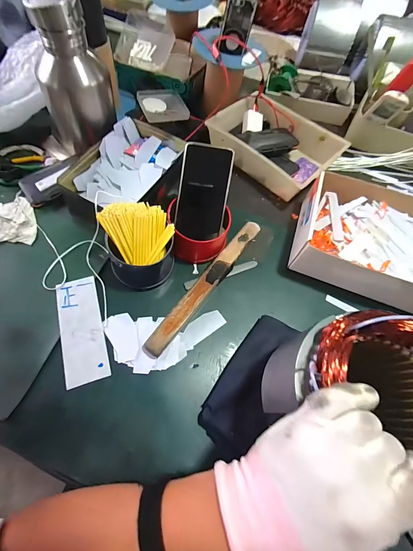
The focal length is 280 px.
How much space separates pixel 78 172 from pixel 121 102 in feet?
0.927

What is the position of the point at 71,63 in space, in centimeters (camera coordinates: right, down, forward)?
(-23.0, -36.1, 42.9)

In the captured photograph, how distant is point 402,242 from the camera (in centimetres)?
47.6

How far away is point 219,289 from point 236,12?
51.4 cm

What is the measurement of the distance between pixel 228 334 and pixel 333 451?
0.234 meters

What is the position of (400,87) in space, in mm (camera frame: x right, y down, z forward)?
(376, -371, 550)

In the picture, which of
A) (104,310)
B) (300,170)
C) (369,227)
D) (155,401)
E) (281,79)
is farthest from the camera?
(281,79)

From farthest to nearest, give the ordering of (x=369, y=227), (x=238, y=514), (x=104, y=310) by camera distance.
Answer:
(x=369, y=227) > (x=104, y=310) > (x=238, y=514)

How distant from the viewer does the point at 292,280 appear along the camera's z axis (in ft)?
1.567

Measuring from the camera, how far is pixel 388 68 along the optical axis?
607mm

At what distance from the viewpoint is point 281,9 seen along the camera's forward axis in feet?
2.750

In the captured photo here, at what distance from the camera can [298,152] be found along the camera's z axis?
24.37 inches

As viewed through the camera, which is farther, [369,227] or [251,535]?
[369,227]

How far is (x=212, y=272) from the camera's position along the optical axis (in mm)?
436

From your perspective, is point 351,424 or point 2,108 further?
point 2,108

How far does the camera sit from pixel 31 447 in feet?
1.054

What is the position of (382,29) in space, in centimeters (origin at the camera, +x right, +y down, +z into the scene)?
(39.8, -56.1, 62.8)

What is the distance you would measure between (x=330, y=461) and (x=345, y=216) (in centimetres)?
39.1

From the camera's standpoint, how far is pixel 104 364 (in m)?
0.383

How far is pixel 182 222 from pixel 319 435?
0.336 metres

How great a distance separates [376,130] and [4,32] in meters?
0.922

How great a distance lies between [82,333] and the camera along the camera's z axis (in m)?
0.392

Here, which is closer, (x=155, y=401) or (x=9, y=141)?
(x=155, y=401)
